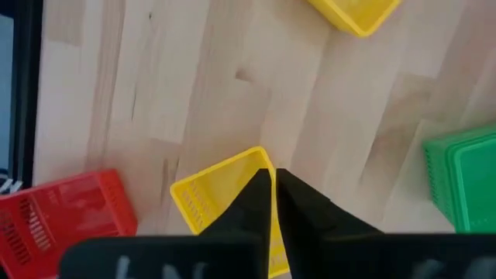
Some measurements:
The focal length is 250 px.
Q: When adding a border on one side to centre the green basket at (462, 188), which side is left without a border, left or right?
A: Left.
Q: Where would you grab the green basket at (462, 188), its left or right side, to pull it in toward the middle of the image?
A: Left.
Q: Laying a cloth over one half of the frame, right or left, which half leaves the part of the red basket at (70, 210) covered?
A: Left.
